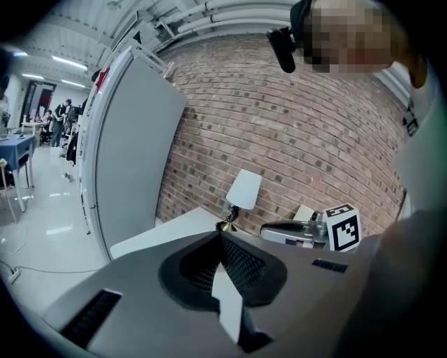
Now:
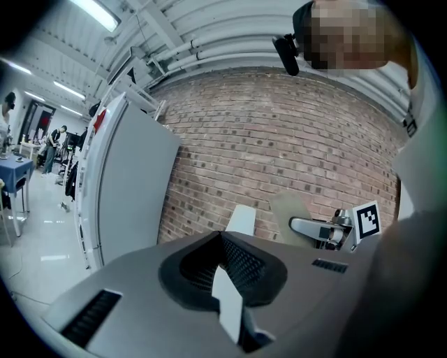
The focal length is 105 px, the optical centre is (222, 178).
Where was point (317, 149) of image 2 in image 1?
[333, 127]
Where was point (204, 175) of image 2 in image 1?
[210, 137]
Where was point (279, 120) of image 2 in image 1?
[297, 89]
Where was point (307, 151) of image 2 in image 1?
[323, 126]
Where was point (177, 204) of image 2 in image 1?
[179, 167]
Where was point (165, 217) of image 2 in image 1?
[166, 180]
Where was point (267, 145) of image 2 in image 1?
[282, 112]
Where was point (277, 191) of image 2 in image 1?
[286, 161]
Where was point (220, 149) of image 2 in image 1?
[229, 111]
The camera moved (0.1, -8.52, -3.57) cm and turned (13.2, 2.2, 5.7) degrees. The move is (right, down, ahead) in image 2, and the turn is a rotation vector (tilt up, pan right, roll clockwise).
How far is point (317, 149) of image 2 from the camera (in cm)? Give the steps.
Match in image 1: (333, 127)
Lens distortion: too large to triangulate
Depth ≈ 57.8 cm
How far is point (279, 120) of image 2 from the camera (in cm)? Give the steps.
Match in image 1: (297, 89)
Lens distortion: too large to triangulate
Depth ≈ 68.7 cm
